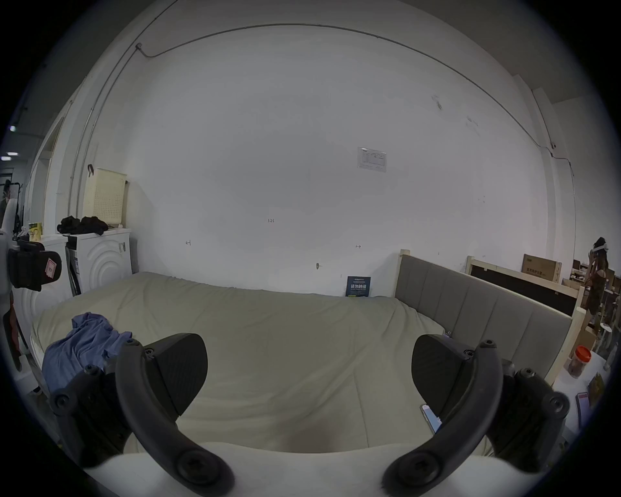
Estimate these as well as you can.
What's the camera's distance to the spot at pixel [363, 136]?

1165mm

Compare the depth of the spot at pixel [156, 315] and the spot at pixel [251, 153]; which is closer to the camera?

The spot at pixel [156, 315]

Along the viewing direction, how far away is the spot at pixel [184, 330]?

578mm

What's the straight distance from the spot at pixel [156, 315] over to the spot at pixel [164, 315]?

43mm

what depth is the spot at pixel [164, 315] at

636mm

